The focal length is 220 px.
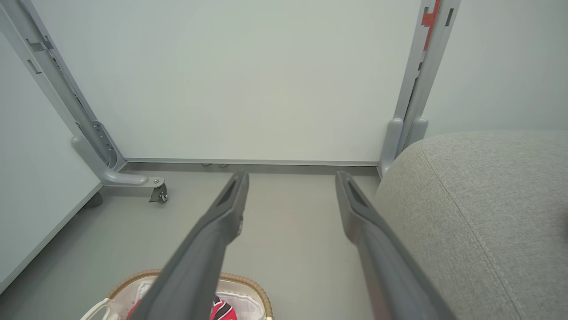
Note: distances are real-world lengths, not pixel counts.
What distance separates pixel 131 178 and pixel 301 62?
2.120 ft

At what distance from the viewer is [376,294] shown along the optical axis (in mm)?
63

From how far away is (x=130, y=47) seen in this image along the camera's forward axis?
568mm

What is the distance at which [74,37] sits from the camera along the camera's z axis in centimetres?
56.4

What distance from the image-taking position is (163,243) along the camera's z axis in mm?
615

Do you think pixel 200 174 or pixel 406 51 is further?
pixel 200 174

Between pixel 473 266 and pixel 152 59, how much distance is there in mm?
761

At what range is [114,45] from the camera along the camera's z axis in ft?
1.870

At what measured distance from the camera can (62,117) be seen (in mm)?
586

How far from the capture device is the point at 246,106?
0.642m

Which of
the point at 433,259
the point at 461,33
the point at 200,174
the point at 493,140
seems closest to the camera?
the point at 433,259

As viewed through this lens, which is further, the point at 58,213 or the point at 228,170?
the point at 228,170

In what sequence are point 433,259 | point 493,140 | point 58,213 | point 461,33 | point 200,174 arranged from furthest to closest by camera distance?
point 200,174 → point 58,213 → point 461,33 → point 493,140 → point 433,259

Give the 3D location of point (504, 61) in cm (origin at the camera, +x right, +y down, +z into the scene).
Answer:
(53.0, -23.4, 49.7)

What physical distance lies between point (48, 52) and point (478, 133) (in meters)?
1.032

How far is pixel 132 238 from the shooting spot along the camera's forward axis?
2.085ft

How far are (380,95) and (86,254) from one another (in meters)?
0.936

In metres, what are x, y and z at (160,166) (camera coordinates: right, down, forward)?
(-0.505, 0.032, 0.892)

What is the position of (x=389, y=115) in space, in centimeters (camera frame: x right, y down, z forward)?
(29.9, -12.3, 61.4)

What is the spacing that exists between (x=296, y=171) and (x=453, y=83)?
52.6 centimetres

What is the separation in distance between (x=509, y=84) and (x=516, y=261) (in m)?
0.563

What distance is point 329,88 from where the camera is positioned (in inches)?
23.09

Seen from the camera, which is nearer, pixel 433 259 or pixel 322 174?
pixel 433 259
